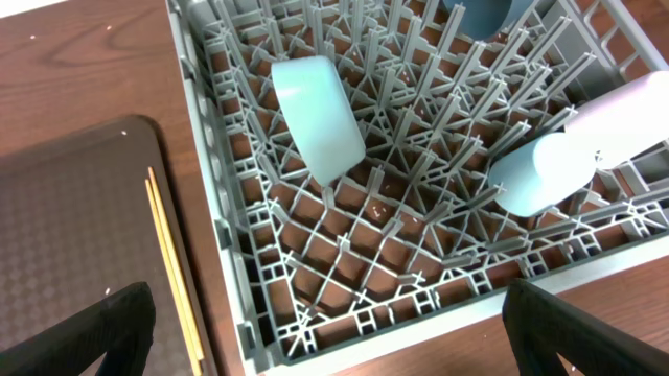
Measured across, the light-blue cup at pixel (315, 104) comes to 5.1 cm.
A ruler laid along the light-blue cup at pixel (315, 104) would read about 10.1 cm.
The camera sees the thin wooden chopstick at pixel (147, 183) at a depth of 42.6 cm.
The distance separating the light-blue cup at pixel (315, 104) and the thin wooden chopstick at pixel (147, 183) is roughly 28.6 cm.
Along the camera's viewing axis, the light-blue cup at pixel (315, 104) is 25.2 cm out.
